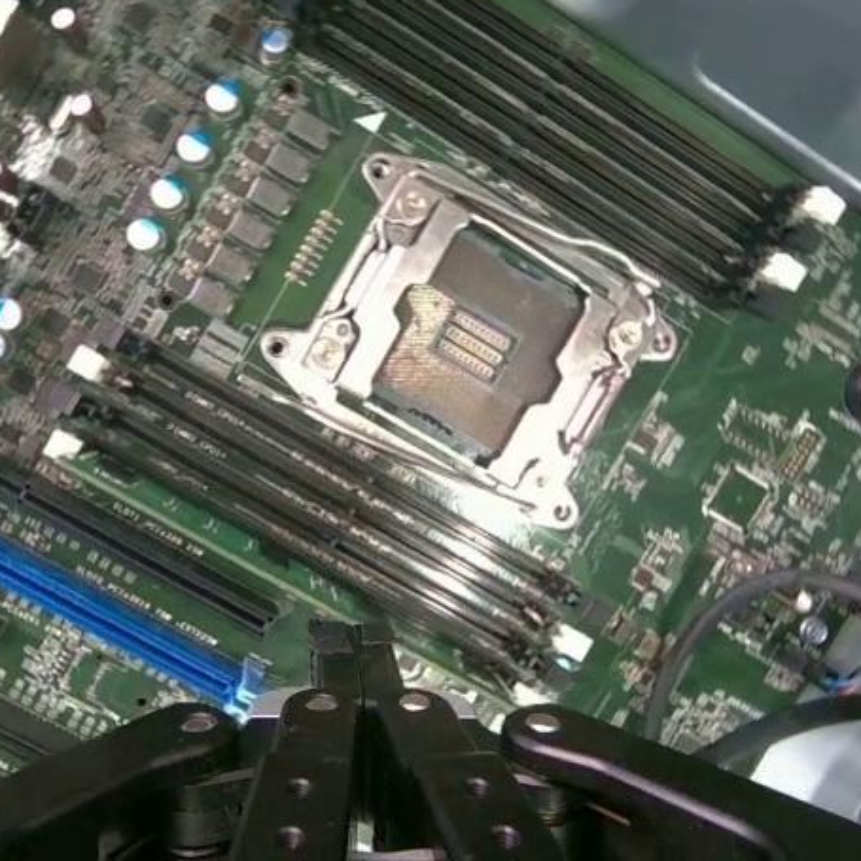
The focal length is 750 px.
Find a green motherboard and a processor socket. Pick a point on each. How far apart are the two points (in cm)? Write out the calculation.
Green motherboard: at (729, 468), depth ≈ 22.0 cm
Processor socket: at (477, 339), depth ≈ 21.0 cm
Gap in the image plane ≈ 8.6 cm
Depth gap = 22.0 - 21.0 = 1.0 cm
Straight-line distance = √(gap in the image plane² + depth gap²) = √(8.6² + 1.0²) = 8.7 cm
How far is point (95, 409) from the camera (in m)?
0.191
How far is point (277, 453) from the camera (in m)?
0.209
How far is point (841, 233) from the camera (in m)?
0.217
